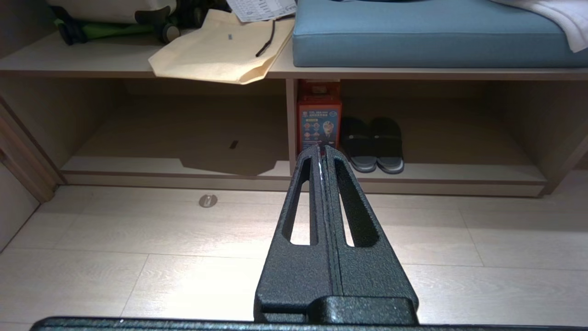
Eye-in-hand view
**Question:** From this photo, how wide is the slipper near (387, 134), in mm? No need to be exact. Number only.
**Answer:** 98

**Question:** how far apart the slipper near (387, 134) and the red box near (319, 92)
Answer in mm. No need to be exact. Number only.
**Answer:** 288

